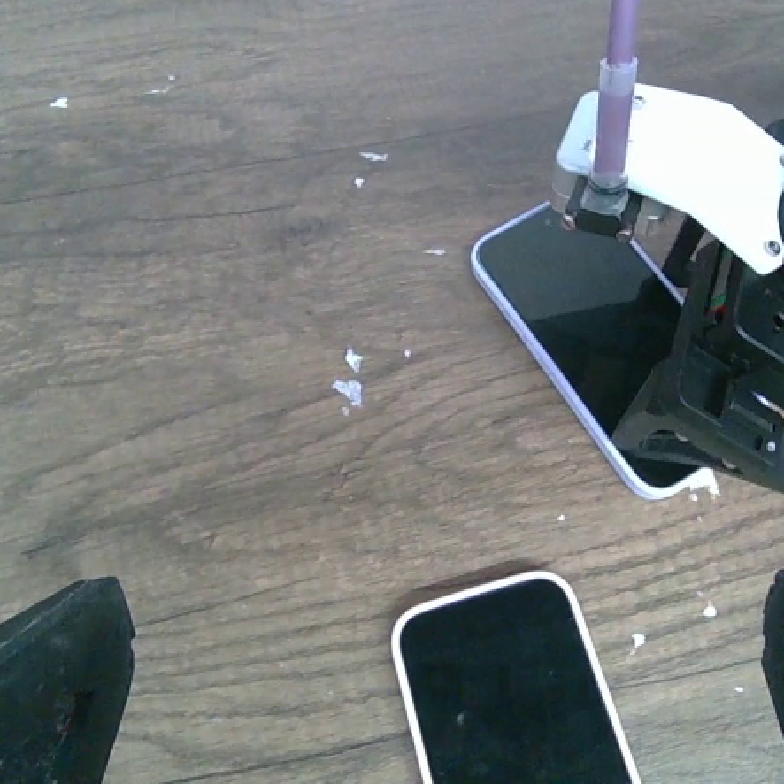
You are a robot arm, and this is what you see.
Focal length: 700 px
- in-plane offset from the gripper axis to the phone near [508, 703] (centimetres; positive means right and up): [2.4, -15.3]
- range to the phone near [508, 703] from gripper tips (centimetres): 19.0
